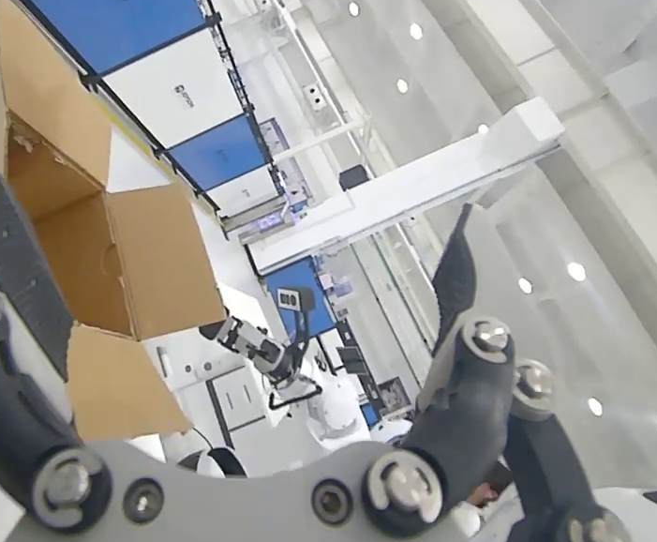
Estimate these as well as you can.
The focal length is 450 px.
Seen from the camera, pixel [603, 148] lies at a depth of 4.99 meters.
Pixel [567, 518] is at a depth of 0.08 meters.
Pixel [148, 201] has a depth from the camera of 0.60 meters.
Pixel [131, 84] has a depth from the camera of 3.22 meters.
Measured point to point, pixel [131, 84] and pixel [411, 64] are 4.70 meters apart.
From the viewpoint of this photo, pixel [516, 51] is 5.15 meters away.
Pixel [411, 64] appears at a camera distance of 6.60 meters.
